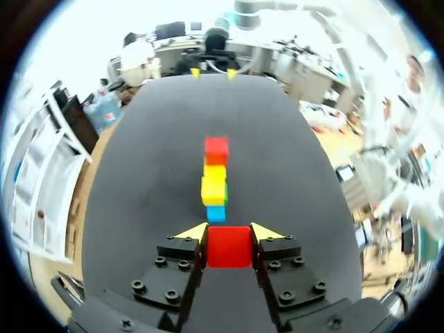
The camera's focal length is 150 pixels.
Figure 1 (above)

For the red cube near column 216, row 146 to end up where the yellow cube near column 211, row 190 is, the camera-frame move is 0.6 cm to the left, 6.1 cm down and 0.4 cm back.
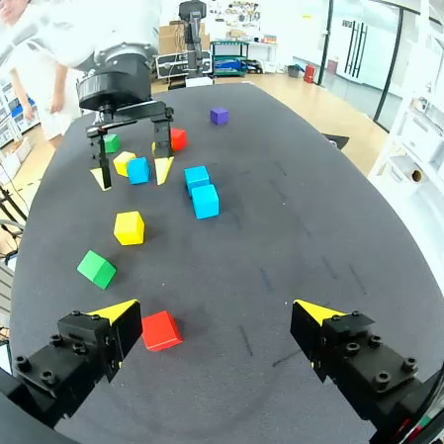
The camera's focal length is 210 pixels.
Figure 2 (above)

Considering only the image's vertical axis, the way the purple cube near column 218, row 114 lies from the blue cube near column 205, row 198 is up.
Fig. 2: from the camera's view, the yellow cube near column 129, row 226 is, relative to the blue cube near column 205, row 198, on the left.
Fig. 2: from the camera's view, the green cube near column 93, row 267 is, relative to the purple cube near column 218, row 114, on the left.
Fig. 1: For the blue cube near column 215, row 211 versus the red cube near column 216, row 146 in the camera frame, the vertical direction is down.
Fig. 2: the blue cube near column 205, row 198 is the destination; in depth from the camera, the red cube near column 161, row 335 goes farther
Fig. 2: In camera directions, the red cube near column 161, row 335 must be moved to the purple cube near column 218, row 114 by 4.5 cm to the right, 34.9 cm up and 24.8 cm forward.
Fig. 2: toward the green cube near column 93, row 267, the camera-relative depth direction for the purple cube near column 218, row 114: closer
